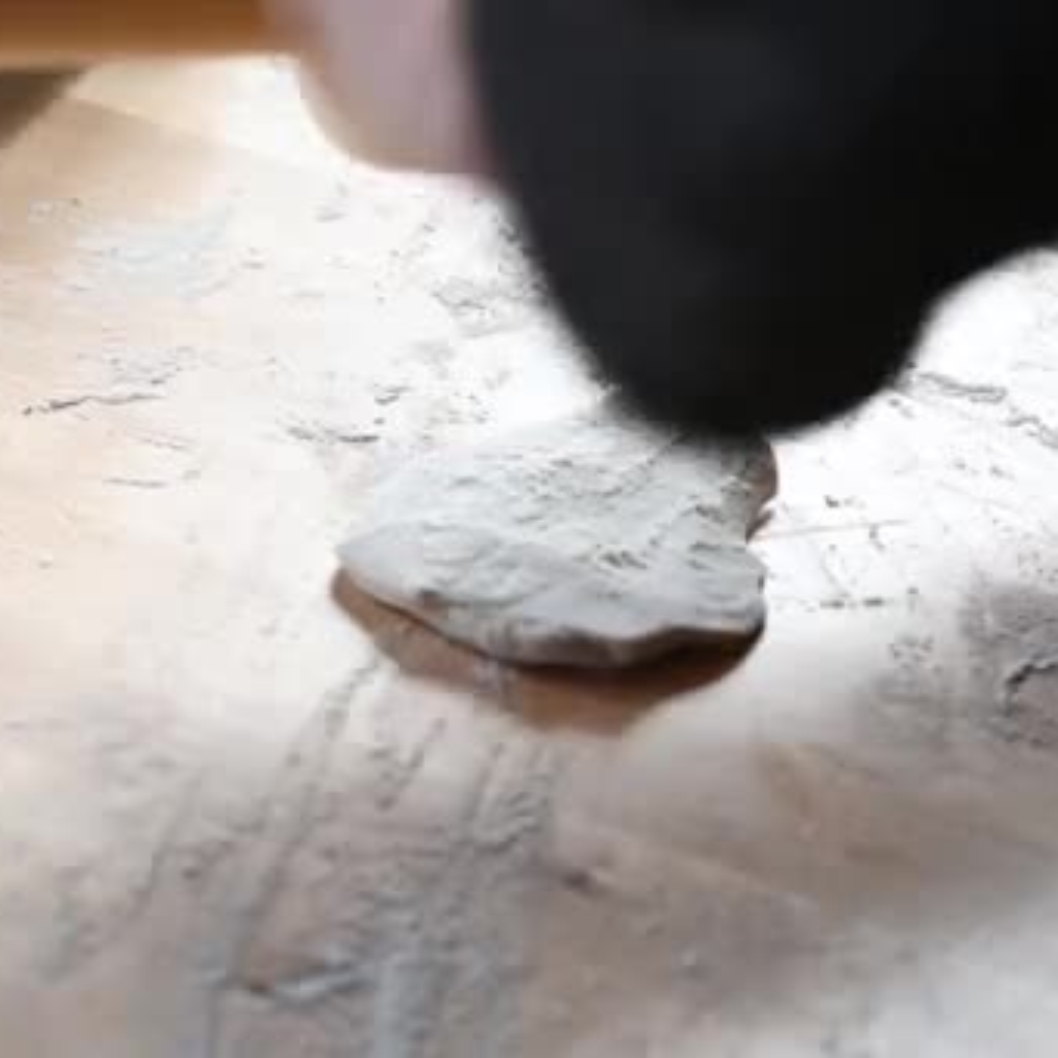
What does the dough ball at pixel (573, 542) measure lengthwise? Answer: approx. 0.12 m
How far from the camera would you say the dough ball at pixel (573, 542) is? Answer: approx. 1.30 m
